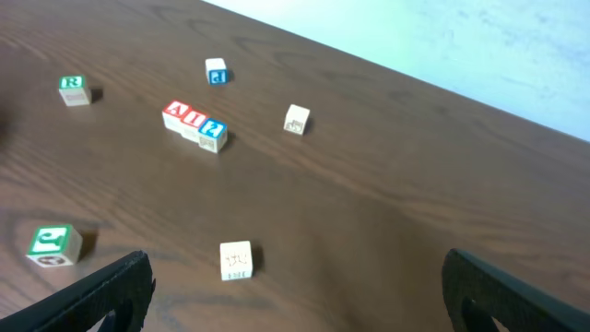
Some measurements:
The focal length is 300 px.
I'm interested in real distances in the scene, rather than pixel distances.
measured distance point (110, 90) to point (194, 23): 9.9 in
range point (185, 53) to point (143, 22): 5.2 in
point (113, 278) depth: 3.1 in
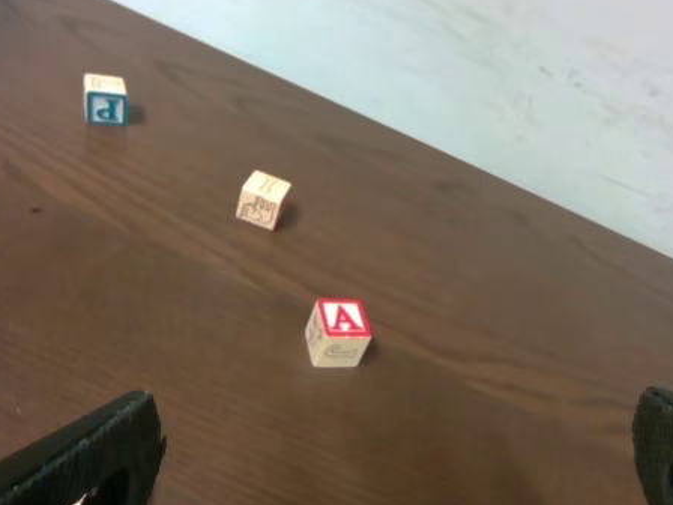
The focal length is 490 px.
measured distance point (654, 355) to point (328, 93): 18.3 in
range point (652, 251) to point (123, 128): 23.7 in
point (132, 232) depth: 13.5 in
